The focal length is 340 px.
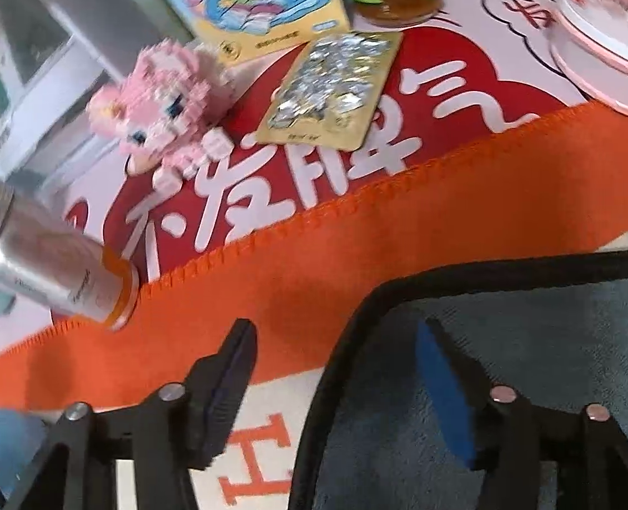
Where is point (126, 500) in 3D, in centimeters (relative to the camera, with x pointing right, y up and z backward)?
(-11.8, -15.3, -14.7)

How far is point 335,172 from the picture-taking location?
0.590ft

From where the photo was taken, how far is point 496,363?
110 mm

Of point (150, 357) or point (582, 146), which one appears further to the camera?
point (150, 357)

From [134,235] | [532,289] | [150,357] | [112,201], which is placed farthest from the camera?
[112,201]

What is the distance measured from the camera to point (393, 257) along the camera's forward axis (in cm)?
15.0

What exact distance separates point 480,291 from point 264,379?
10.2 centimetres

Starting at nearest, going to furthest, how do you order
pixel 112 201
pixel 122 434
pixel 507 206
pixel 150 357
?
1. pixel 122 434
2. pixel 507 206
3. pixel 150 357
4. pixel 112 201

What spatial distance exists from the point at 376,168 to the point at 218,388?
0.436 feet

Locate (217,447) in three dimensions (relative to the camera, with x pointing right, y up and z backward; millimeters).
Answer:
(-25, -49, -75)

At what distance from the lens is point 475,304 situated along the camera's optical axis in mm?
120

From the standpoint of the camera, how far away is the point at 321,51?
0.694 feet

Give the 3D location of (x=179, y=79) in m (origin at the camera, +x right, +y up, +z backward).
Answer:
(-0.081, 0.103, -0.172)

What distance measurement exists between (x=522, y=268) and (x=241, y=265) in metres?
0.134

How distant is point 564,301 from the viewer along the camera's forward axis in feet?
0.350

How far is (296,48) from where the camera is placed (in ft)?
0.786

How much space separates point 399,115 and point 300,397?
0.517 ft

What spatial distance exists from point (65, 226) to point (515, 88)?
0.886ft

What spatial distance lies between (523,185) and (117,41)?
0.313 m

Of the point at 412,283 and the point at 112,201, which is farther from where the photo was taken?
the point at 112,201

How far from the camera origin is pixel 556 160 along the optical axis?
0.446 feet

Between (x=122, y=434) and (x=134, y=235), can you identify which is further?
(x=134, y=235)

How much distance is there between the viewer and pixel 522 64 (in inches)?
6.47
